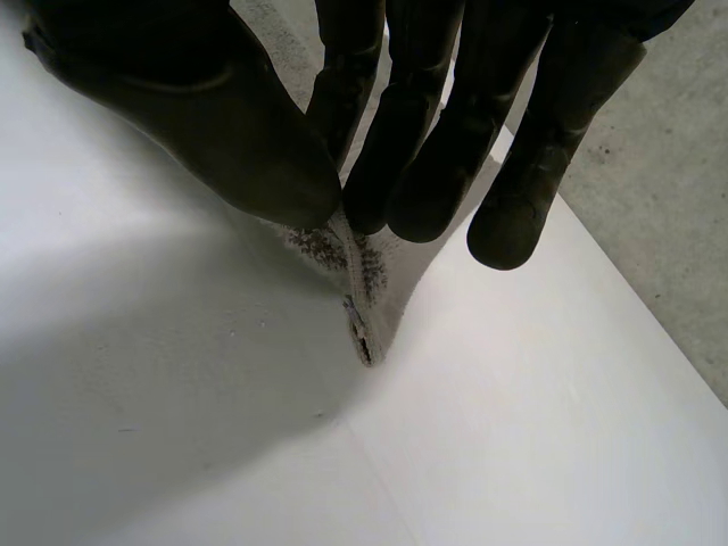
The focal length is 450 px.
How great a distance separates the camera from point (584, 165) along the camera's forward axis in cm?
58.9

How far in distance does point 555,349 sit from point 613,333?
136mm

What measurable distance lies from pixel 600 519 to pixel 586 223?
0.447 m

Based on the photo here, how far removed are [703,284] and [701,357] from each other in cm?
9.2

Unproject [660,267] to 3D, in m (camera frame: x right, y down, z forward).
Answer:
(0.377, -0.002, 0.558)

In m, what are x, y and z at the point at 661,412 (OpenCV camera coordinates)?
(0.263, 0.125, 0.387)

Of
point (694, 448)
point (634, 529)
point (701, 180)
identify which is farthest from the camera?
point (701, 180)

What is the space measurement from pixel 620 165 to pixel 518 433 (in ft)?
1.517

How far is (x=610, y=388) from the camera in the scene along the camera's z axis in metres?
0.345

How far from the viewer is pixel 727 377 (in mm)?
538

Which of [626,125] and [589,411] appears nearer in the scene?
[589,411]

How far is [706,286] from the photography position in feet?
1.749

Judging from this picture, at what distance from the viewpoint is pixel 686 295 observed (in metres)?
0.547

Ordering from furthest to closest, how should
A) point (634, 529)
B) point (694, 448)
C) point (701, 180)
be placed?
1. point (701, 180)
2. point (694, 448)
3. point (634, 529)

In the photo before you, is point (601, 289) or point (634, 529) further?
point (601, 289)

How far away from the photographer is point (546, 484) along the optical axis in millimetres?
230

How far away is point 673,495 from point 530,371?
0.150 metres

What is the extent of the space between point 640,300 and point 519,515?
46.9cm

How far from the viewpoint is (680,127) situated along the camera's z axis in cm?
52.1

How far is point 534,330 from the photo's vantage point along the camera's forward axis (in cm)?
31.9

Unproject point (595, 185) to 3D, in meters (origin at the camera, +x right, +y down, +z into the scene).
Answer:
(0.310, -0.110, 0.586)

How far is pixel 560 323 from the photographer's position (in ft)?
1.156

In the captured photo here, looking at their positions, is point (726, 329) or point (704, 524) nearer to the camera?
point (704, 524)
